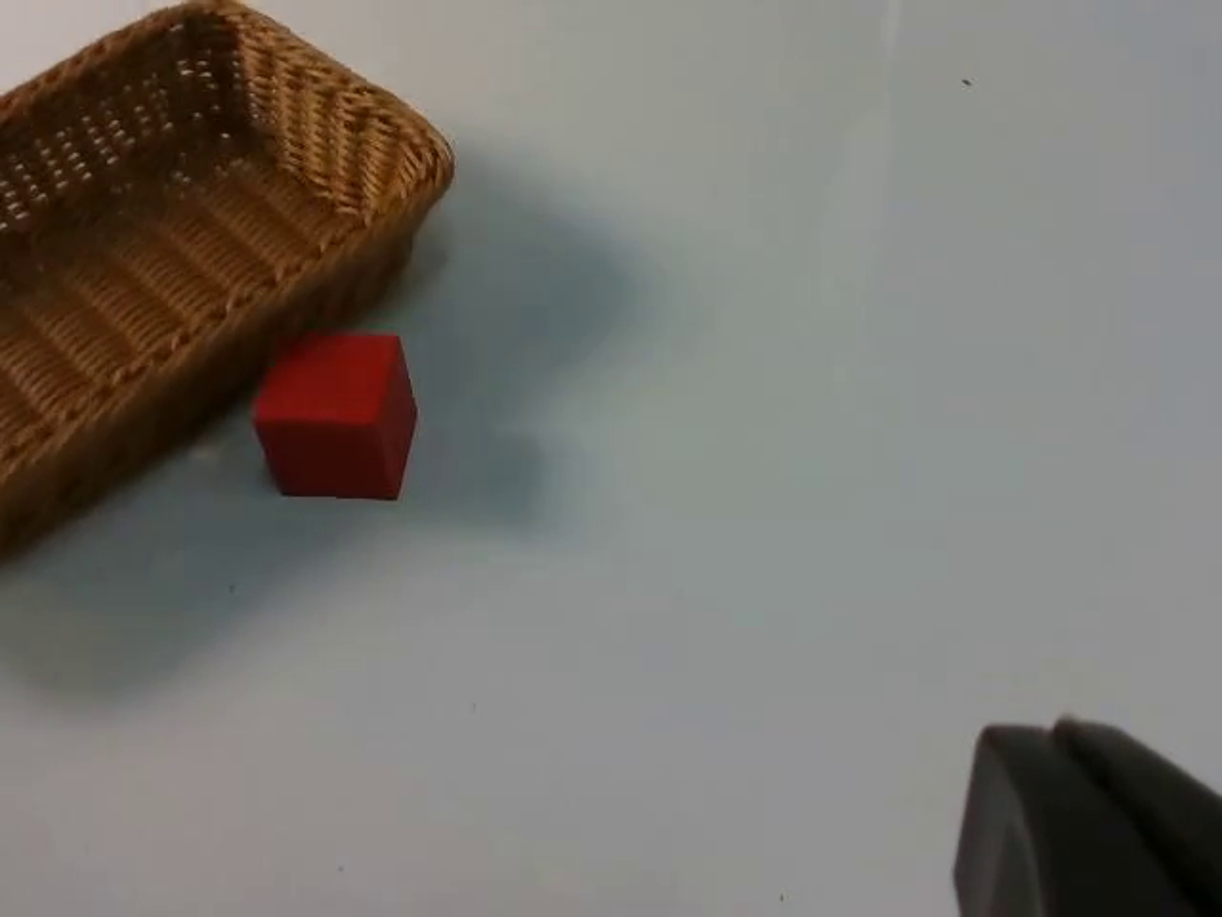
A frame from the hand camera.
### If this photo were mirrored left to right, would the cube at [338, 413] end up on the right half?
Yes

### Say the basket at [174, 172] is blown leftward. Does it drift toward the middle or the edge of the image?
The edge

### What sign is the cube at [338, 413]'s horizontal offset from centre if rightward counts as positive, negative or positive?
Negative

